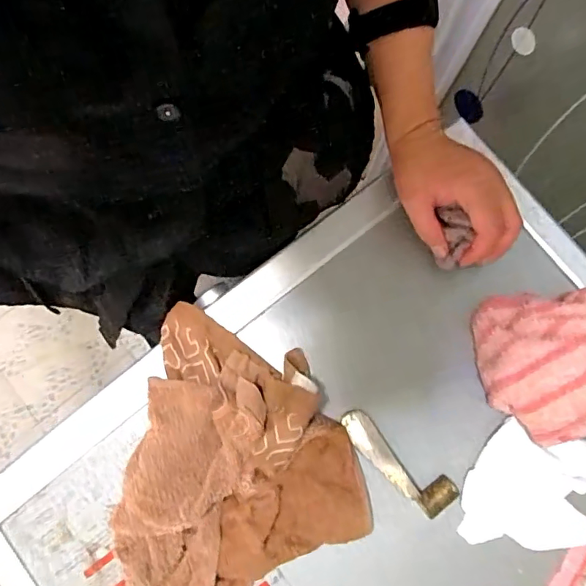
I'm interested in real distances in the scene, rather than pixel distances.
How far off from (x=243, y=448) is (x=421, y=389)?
0.585 ft

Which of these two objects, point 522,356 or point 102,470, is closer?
point 522,356

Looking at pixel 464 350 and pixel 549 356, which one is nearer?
pixel 549 356

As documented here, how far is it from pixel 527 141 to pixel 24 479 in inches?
28.71

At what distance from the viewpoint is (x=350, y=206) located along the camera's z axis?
1.511 feet

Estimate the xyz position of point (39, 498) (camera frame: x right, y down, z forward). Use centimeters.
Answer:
(-22.6, 18.4, 42.8)

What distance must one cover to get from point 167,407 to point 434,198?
0.930 feet

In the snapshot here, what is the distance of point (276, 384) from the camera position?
0.421 m

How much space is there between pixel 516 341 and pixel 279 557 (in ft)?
0.857

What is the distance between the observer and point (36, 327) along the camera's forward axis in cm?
133.4

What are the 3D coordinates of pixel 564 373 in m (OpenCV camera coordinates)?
(0.197, 0.059, 0.357)

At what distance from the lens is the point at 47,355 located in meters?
1.325

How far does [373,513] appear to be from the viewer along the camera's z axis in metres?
0.419

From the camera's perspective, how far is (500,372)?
1.273 ft

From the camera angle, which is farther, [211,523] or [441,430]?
[441,430]

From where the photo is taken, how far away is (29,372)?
131.3cm

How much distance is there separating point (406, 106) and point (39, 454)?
44.1cm

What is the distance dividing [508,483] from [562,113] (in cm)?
47.7

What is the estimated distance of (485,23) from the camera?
0.634m

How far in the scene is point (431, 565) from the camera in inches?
16.29

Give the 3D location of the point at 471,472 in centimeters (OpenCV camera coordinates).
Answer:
(15.1, 15.3, 41.3)
